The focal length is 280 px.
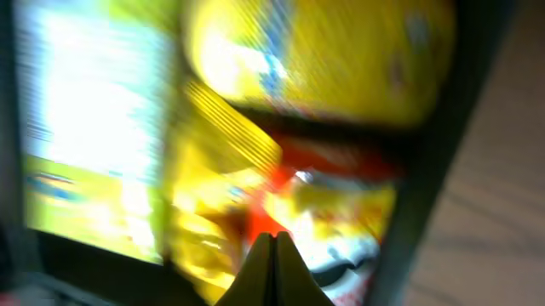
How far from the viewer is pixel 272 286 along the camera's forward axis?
7.0cm

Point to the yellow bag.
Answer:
(316, 59)

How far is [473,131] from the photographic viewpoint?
0.481 feet

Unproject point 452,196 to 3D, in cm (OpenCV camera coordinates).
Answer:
(10.6, 2.6, 15.9)

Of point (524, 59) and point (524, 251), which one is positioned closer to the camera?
point (524, 59)

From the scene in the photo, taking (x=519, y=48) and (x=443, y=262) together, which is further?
(x=443, y=262)

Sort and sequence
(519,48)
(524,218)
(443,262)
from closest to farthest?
(519,48)
(524,218)
(443,262)

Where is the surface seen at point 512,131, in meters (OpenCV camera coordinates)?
(0.125, -0.011, 0.141)

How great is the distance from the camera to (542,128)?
137 mm

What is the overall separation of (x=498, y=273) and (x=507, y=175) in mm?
63

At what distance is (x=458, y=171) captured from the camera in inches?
6.08

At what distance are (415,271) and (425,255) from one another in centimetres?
1.4

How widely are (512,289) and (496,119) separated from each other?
0.346 feet

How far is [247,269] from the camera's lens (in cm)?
6.9

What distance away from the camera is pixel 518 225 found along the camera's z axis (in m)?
0.15

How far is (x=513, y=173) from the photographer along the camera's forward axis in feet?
0.48

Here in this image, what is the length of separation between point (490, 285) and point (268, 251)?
170 millimetres

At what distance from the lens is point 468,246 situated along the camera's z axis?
0.16 m

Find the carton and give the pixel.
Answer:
[89,127]
